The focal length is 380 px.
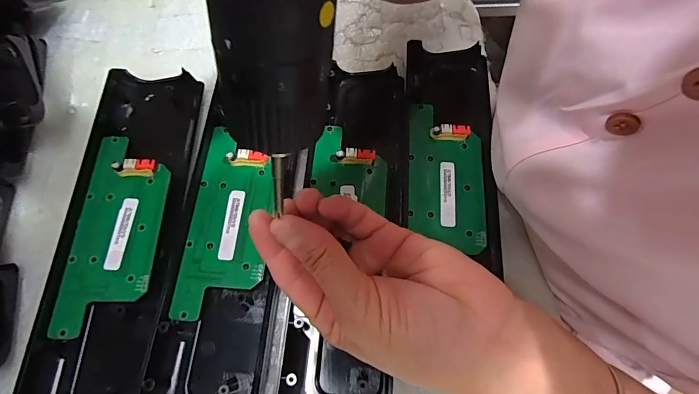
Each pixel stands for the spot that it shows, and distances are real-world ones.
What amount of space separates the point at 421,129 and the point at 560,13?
0.140 m

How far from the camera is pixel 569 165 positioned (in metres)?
0.172

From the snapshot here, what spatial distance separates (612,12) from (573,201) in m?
0.076

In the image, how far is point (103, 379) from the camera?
0.234m

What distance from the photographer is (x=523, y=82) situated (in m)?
0.190

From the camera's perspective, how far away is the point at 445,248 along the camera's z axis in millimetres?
187

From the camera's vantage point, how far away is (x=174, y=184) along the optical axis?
0.906 feet

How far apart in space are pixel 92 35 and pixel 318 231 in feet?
0.992

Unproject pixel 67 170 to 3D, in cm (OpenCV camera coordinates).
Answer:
(-20.9, -2.0, 28.3)

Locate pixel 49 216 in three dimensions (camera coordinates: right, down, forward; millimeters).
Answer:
(-210, 13, 268)

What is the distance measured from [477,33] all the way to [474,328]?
0.285 metres

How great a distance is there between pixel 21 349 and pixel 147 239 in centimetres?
9.8

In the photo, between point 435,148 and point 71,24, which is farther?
point 71,24

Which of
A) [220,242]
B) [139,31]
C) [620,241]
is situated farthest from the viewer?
[139,31]

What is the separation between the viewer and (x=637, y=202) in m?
0.145

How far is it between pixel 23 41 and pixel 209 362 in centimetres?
25.0

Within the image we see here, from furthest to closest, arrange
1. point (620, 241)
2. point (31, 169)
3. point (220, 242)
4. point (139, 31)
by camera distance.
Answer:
point (139, 31) → point (31, 169) → point (220, 242) → point (620, 241)

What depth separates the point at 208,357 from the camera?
236 millimetres

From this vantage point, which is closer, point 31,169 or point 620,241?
point 620,241

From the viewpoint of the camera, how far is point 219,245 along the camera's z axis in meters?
0.255

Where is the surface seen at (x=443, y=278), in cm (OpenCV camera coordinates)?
(4.3, 3.7, 17.5)

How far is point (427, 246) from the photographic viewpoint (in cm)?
18.9

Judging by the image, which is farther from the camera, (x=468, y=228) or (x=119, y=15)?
(x=119, y=15)
